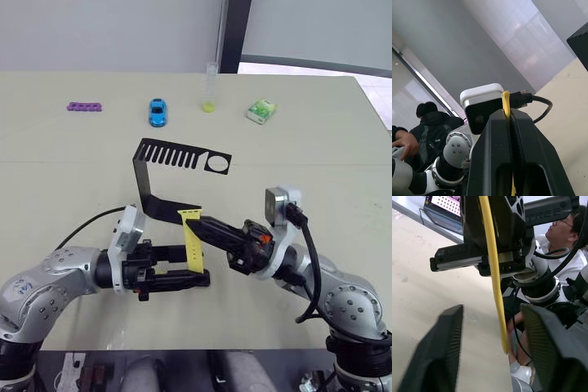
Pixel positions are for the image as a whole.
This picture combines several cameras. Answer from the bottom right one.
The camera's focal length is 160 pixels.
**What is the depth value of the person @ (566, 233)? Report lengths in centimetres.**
It's roughly 92.5 centimetres from the lens.

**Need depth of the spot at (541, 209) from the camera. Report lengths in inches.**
About 5.0 inches from the camera.

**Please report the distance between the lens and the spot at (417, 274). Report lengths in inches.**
Estimated at 11.9 inches.

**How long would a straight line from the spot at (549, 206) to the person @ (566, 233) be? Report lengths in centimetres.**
approx 93.0 centimetres

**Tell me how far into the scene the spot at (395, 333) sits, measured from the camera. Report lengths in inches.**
I'd say 7.1 inches.

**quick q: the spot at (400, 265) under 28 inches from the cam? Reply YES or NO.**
YES

